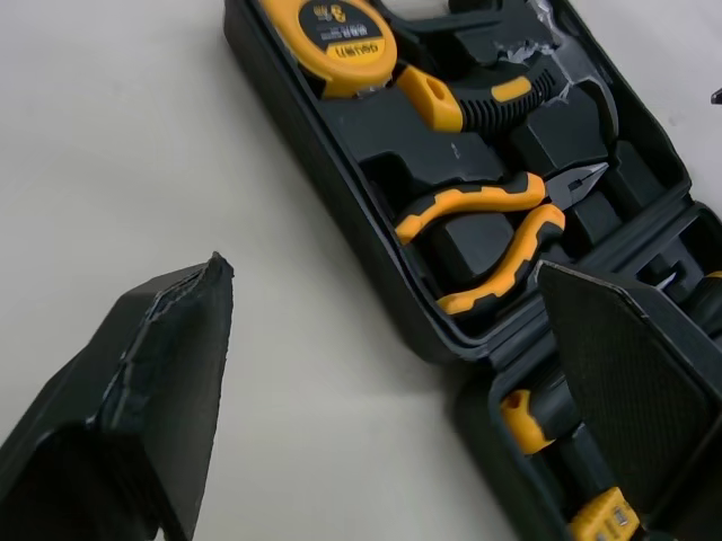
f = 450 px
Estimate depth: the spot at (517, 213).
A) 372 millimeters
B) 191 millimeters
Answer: B
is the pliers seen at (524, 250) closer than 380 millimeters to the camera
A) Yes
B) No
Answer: A
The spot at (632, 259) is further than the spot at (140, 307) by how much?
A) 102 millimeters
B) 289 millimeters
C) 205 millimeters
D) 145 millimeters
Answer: D
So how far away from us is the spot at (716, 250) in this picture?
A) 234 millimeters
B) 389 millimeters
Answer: A
